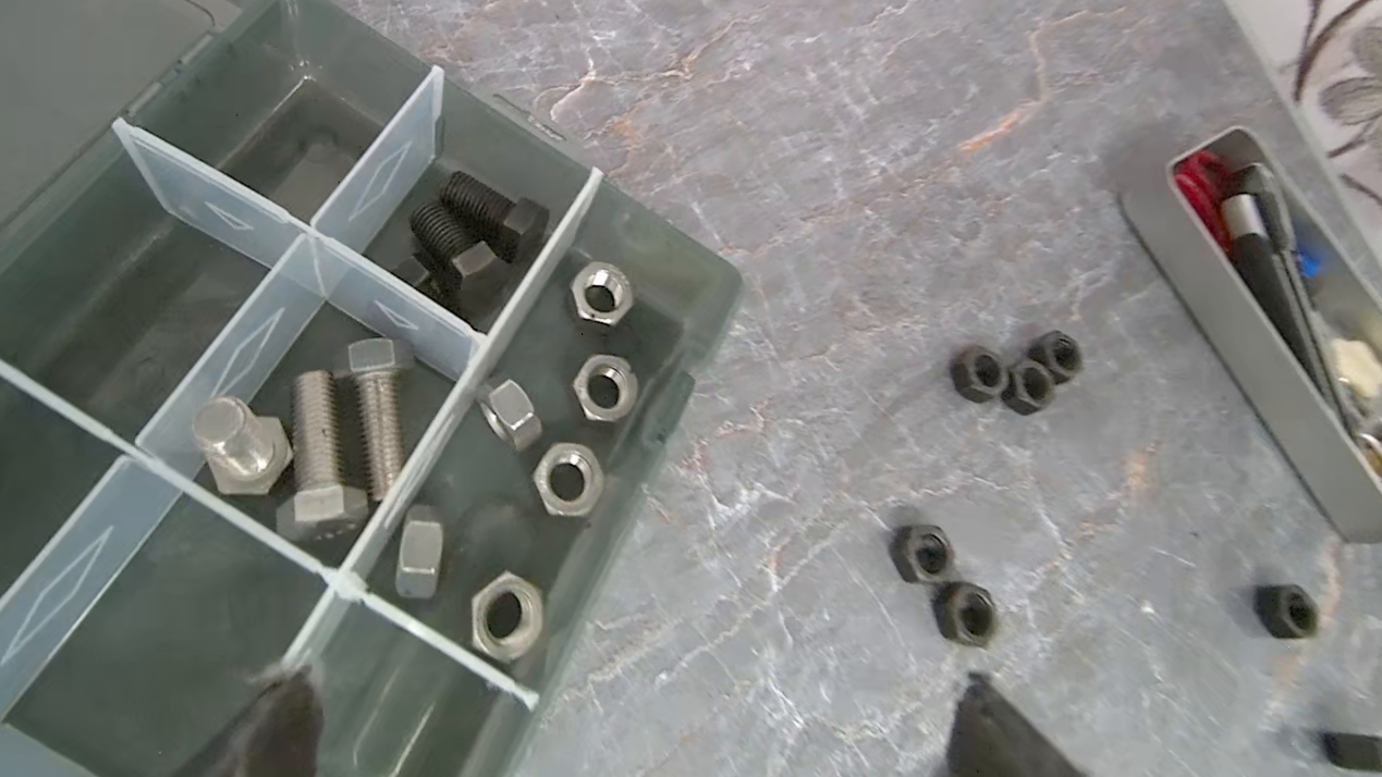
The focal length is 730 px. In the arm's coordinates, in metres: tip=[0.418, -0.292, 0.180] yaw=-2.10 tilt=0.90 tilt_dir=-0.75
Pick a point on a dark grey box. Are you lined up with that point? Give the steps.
Dark grey box: at (700, 317)
Where the gripper would land if lowered vertically: (510, 675)
Error right in the picture ≈ 0.067 m
Error up in the picture ≈ 0.112 m
Picture right, in the arm's axes = (cos(yaw), sin(yaw)) = (cos(-2.10), sin(-2.10)) = (-0.505, -0.863)
Picture up, in the arm's axes = (-sin(yaw), cos(yaw)) = (0.863, -0.505)
Move = error right × picture right + error up × picture up = 0.067 × (-0.505, -0.863) + 0.112 × (0.863, -0.505) = (0.063, -0.114) m
Goal = tip + move = (0.418, -0.292) + (0.063, -0.114) = (0.481, -0.406) m
Distance to move = √(0.063² + (-0.114)²) = 0.130 m
Lined up (within 0.02 m)? 0.130 ≥ 0.02, so no
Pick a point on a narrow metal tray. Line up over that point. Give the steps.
Narrow metal tray: at (1208, 317)
Where the gripper would land if lowered vertically: (510, 675)
Error right in the picture ≈ 0.357 m
Error up in the picture ≈ 0.150 m
Picture right, in the arm's axes = (cos(yaw), sin(yaw)) = (cos(-2.10), sin(-2.10)) = (-0.505, -0.863)
Picture up, in the arm's axes = (-sin(yaw), cos(yaw)) = (0.863, -0.505)
Move = error right × picture right + error up × picture up = 0.357 × (-0.505, -0.863) + 0.150 × (0.863, -0.505) = (-0.051, -0.384) m
Goal = tip + move = (0.418, -0.292) + (-0.051, -0.384) = (0.367, -0.676) m
Distance to move = √((-0.051)² + (-0.384)²) = 0.387 m
Already lined up (within 0.02 m)? 0.387 ≥ 0.02, so no
